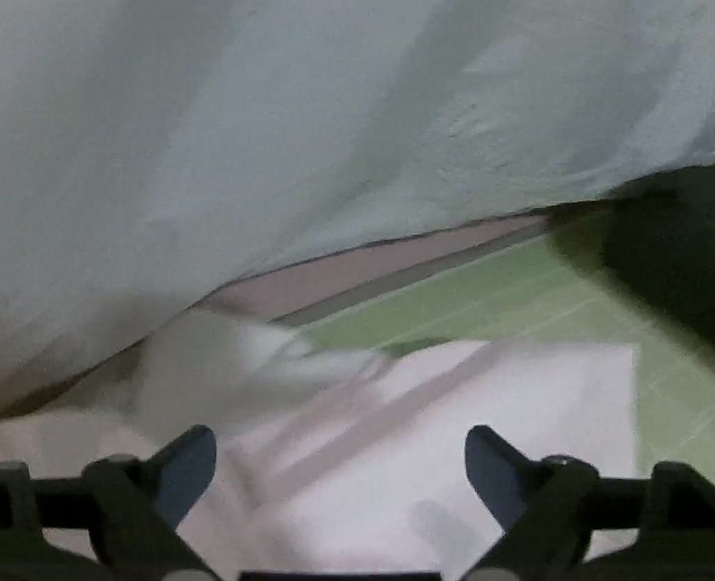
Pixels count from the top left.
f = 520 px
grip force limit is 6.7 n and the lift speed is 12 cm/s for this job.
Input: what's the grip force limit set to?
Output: 6.7 n
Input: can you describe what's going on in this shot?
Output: two dark gripper fingers are at the bottom of the view, with pale, creased fabric behind them. more fabric fills the top of the picture, and a green surface with faint lines shows on the right. there's also a blurry dark shape at the right edge.
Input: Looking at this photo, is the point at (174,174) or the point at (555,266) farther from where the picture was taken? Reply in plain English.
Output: Depth comparison of the point at (174,174) and the point at (555,266): the farther is the point at (555,266).
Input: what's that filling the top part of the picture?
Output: it's a big piece of pale blue-grey fabric with soft folds.
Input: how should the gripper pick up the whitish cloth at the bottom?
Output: pinch a fold gently and lift slowly
